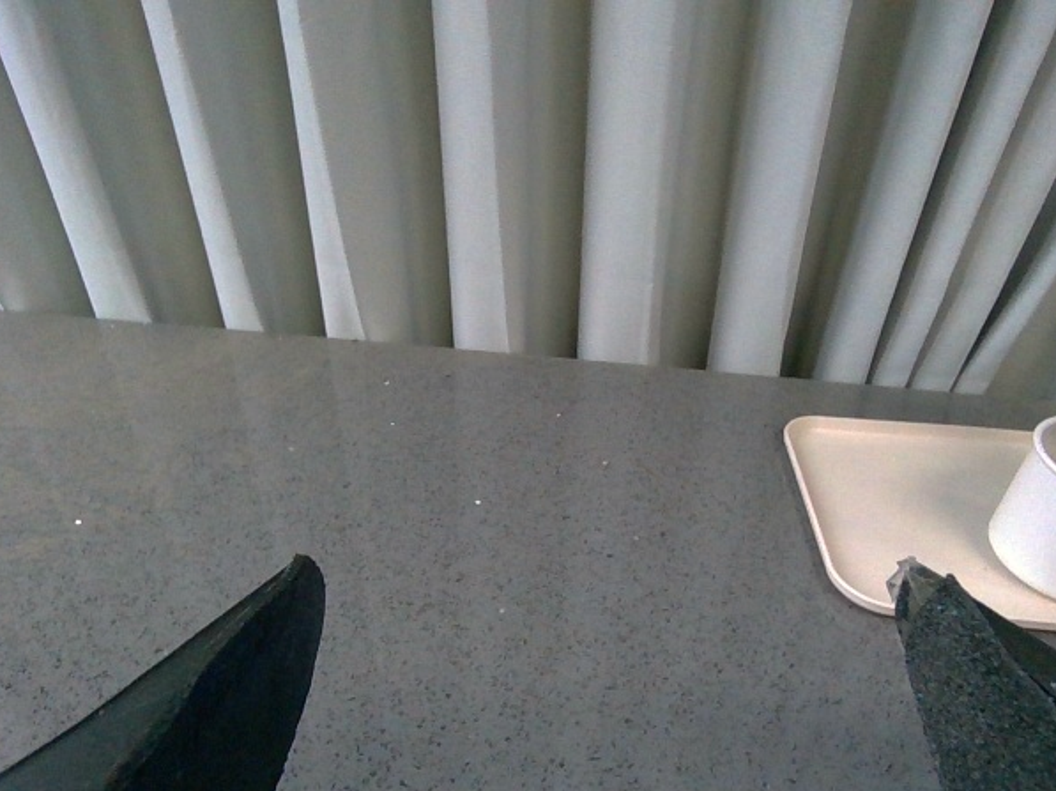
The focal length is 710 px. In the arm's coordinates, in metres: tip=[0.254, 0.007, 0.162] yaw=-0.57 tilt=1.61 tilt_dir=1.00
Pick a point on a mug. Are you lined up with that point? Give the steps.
Mug: at (1049, 521)
Where the gripper would land if it went straight down: below the picture
Offset right in the picture ≈ 0.292 m
Offset up in the picture ≈ 0.254 m
Picture right, in the arm's axes = (cos(yaw), sin(yaw)) = (cos(-0.57), sin(-0.57)) = (0.842, -0.540)
Picture up, in the arm's axes = (-sin(yaw), cos(yaw)) = (0.540, 0.842)
Move = offset right × picture right + offset up × picture up = 0.292 × (0.842, -0.540) + 0.254 × (0.540, 0.842) = (0.383, 0.056) m
Goal = tip + move = (0.254, 0.007) + (0.383, 0.056) = (0.637, 0.063) m
Length of the move = √(0.383² + 0.056²) = 0.387 m
Lined up (within 0.02 m)? 0.387 ≥ 0.02, so no
